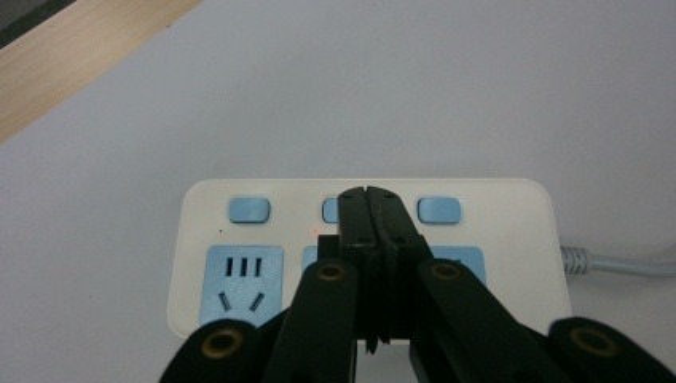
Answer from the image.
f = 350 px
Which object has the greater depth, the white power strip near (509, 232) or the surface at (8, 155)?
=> The surface at (8, 155)
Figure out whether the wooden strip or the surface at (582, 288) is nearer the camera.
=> The surface at (582, 288)
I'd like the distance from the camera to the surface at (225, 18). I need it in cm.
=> 23.3 cm
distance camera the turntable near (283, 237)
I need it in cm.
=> I can't find the turntable in this picture.
